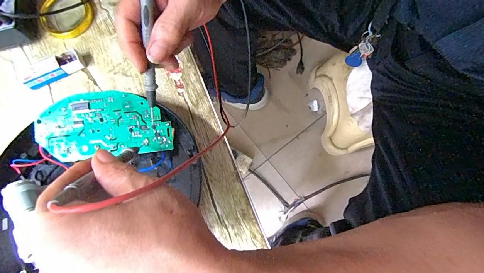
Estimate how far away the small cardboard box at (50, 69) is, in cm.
33.5
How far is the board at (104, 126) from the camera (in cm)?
28.9
